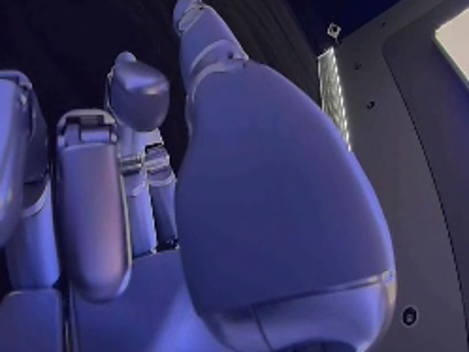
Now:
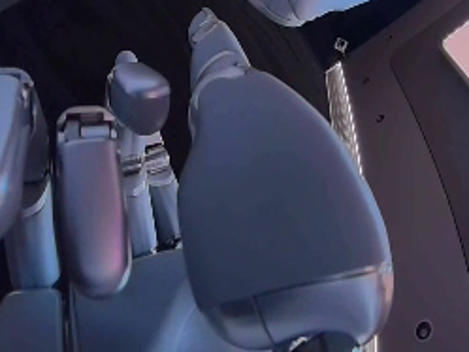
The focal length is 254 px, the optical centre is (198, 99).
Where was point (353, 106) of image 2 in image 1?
[344, 91]
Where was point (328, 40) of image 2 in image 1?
[321, 25]
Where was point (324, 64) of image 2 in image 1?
[317, 50]
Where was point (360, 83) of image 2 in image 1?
[352, 70]
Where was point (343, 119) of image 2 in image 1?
[334, 102]
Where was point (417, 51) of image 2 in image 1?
[409, 40]
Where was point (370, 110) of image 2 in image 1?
[361, 96]
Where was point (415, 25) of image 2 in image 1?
[408, 14]
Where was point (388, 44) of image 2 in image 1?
[381, 31]
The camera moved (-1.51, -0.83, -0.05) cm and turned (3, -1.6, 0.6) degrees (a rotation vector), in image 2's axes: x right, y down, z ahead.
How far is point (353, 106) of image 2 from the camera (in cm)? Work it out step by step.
In image 1: (344, 91)
Lens distortion: too large to triangulate
Depth ≈ 214.2 cm
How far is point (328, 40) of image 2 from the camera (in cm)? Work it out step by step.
In image 1: (321, 25)
Lens distortion: too large to triangulate
Depth ≈ 260.5 cm
